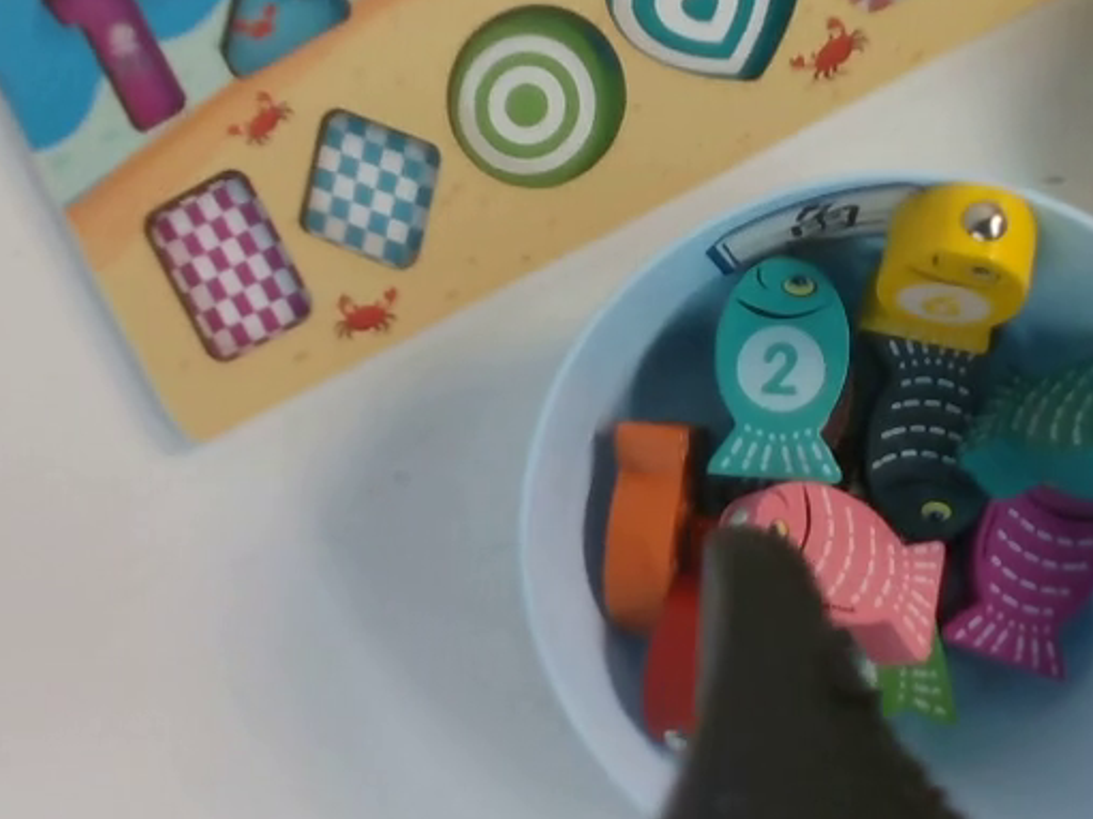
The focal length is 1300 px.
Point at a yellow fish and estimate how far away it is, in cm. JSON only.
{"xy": [952, 255], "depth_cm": 20.5}
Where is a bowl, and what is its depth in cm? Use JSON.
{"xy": [557, 469], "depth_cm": 22.5}
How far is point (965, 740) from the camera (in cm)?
24.5
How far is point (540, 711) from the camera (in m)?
0.265
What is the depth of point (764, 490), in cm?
22.9
